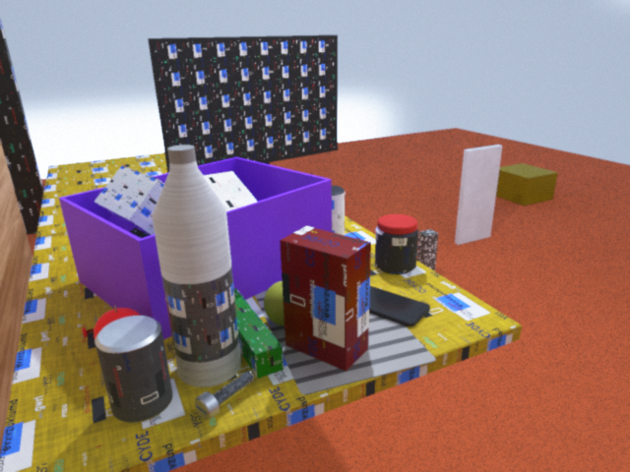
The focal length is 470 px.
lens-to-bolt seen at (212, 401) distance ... 563 millimeters
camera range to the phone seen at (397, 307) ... 785 millimeters
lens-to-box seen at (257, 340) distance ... 651 millimeters
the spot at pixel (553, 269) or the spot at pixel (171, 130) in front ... The spot at pixel (171, 130)
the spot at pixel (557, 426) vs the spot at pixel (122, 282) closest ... The spot at pixel (122, 282)
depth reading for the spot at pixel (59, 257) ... 1020 millimeters
